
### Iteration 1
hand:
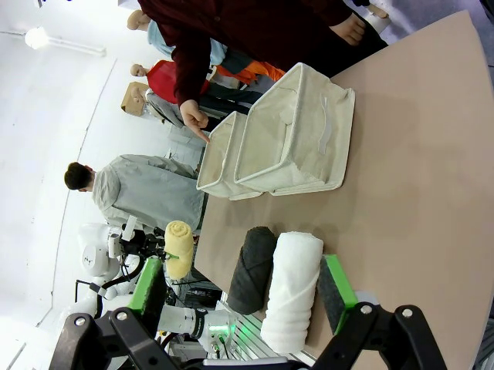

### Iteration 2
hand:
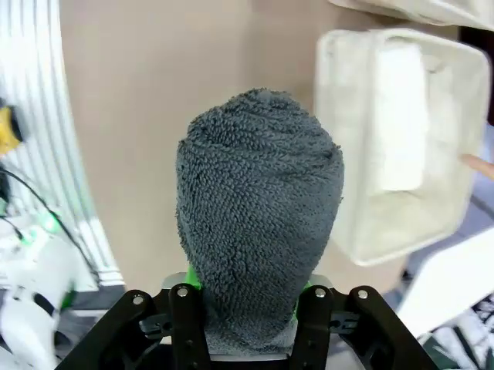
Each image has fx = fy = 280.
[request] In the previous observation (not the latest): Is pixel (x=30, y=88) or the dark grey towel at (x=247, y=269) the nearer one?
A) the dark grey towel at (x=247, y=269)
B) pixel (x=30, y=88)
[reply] A
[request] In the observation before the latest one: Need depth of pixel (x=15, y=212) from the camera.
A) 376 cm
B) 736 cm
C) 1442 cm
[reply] A
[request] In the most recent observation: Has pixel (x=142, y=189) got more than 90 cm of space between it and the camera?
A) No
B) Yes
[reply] A
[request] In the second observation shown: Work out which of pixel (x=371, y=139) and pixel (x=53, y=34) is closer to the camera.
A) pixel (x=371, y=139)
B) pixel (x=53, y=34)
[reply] A
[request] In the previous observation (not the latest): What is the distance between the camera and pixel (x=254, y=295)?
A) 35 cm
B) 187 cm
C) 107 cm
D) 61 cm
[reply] D
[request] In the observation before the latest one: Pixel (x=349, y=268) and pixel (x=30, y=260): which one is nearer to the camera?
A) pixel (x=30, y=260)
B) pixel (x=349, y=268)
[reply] B
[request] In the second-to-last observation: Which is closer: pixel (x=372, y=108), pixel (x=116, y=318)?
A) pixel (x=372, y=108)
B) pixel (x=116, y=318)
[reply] B
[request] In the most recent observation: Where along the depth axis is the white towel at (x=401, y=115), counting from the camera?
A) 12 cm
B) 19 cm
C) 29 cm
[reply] C
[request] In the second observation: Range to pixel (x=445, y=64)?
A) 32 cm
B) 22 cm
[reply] A
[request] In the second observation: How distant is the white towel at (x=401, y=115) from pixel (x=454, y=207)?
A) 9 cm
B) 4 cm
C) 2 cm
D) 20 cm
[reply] D
